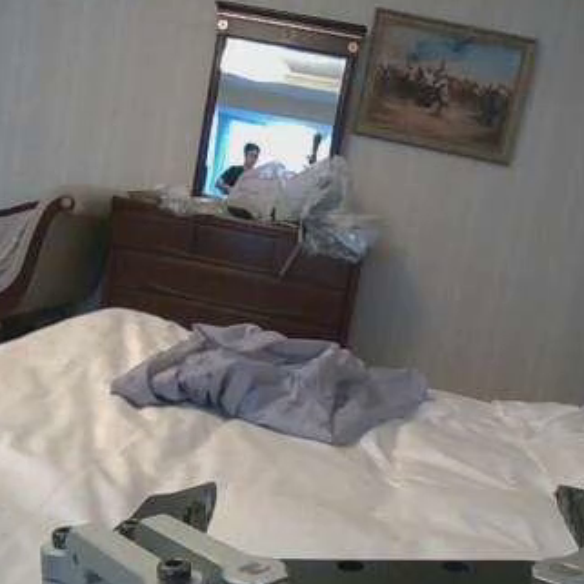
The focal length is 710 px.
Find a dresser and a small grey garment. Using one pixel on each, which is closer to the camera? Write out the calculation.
Dresser: at (188, 270), depth ~ 322.5 cm
Small grey garment: at (306, 388), depth ~ 124.1 cm
Compare the depths: 124.1 < 322.5
Closer to the camera: small grey garment
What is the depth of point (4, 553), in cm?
64.5
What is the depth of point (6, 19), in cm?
362.7
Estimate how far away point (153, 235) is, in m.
3.21
